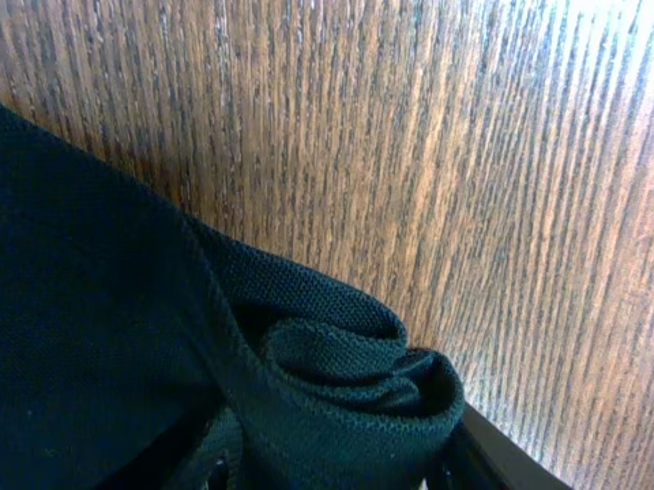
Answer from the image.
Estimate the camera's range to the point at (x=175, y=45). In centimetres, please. 6.8cm
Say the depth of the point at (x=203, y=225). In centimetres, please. 7.8cm
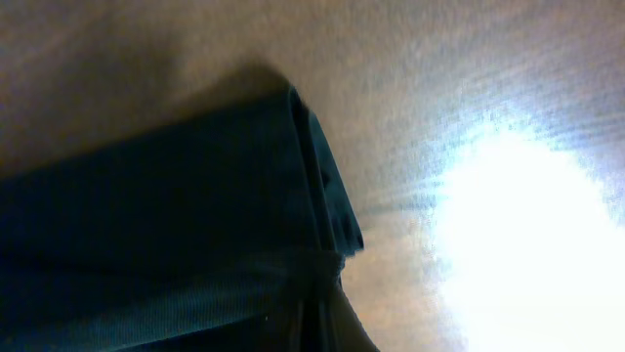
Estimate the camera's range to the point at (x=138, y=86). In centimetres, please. 18.0cm
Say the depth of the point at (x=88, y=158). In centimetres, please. 18.8cm
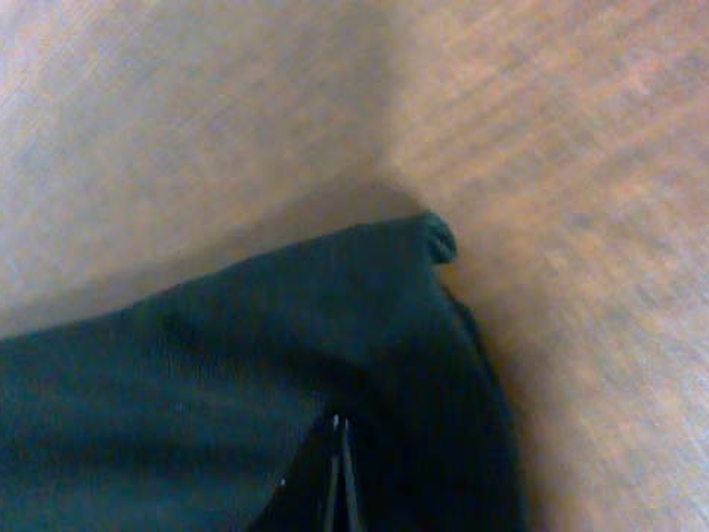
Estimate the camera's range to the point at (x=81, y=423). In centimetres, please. 13.6cm
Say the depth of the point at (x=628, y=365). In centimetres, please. 8.3cm
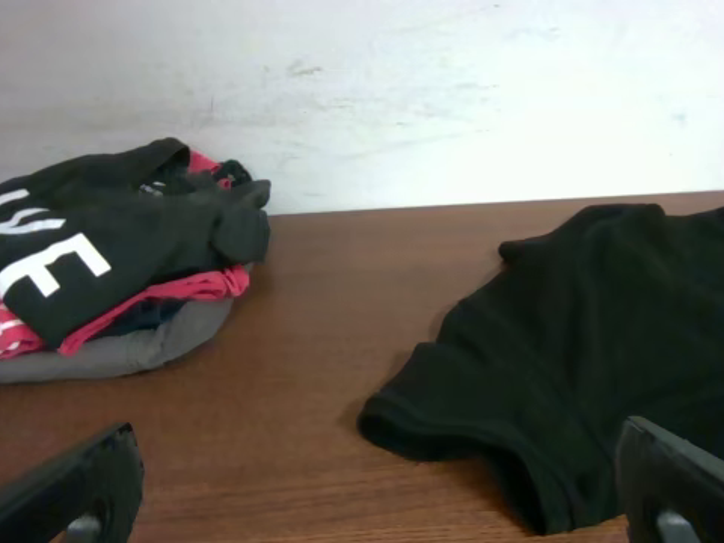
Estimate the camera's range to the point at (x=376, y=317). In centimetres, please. 42.4cm
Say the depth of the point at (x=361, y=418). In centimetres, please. 32.2cm
